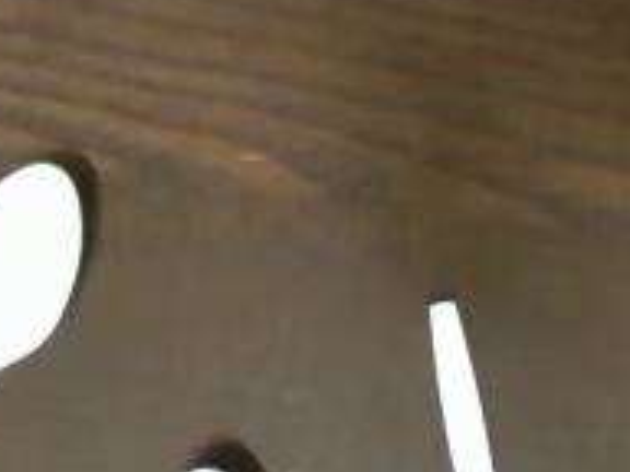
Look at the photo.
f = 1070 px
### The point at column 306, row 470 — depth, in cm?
The camera is 32.7 centimeters from the point at column 306, row 470.

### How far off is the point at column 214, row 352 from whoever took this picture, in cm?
The point at column 214, row 352 sits about 33.8 centimeters away.

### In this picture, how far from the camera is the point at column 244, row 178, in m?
It's roughly 0.349 meters from the lens.

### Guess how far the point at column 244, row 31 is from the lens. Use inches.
It's roughly 14.1 inches from the lens.

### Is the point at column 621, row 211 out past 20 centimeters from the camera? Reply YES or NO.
YES

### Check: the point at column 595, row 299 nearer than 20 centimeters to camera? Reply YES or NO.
NO

